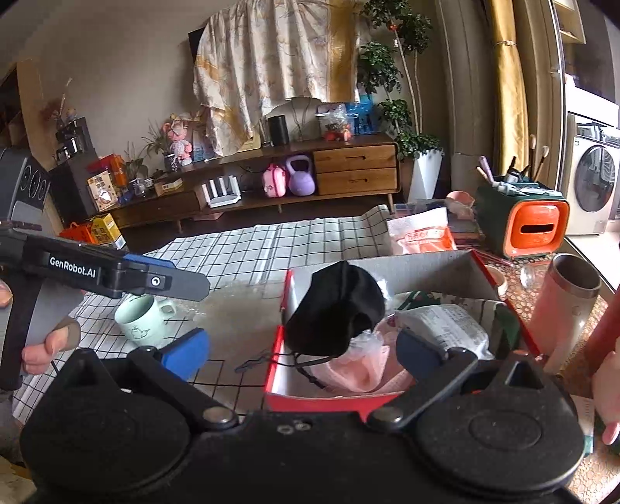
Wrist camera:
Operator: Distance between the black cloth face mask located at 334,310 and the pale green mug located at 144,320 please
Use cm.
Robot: ~31.7 cm
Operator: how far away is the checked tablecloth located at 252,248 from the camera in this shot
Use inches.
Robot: ~27.0 in
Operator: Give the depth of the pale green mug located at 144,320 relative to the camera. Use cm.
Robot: ~41.2 cm
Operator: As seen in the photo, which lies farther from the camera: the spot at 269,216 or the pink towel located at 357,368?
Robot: The spot at 269,216
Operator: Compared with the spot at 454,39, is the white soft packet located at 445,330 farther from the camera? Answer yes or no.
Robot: No
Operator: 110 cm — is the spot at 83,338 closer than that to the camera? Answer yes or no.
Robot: Yes
